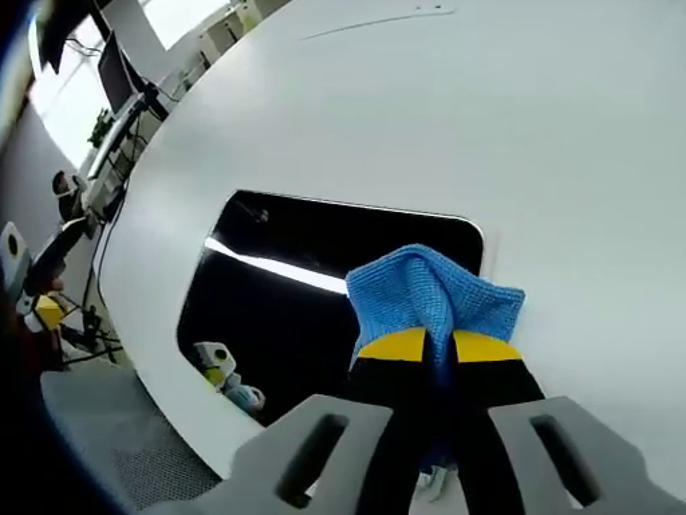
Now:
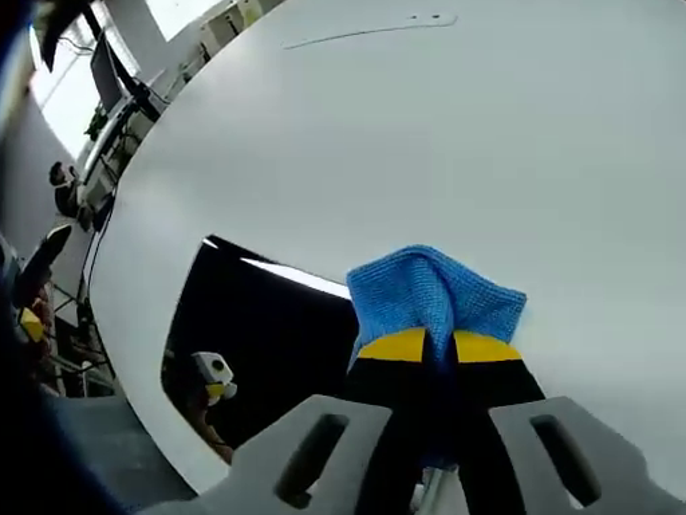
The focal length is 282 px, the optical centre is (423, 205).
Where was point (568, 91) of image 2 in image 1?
[554, 61]
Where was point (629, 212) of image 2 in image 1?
[614, 150]
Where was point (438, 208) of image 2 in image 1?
[444, 150]
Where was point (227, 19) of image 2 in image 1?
[225, 26]
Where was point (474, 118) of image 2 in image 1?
[472, 83]
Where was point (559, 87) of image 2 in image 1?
[546, 58]
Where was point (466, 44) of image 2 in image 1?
[463, 28]
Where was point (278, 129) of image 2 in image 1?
[293, 104]
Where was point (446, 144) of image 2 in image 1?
[448, 103]
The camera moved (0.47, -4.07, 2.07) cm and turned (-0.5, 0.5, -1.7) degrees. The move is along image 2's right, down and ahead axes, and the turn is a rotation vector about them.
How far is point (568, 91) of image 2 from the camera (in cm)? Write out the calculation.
Same point in image 1: (554, 61)
Lens distortion: too large to triangulate
Depth: about 20.9 cm
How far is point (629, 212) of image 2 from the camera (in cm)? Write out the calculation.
Same point in image 1: (614, 150)
Lens distortion: too large to triangulate
Depth: about 14.4 cm
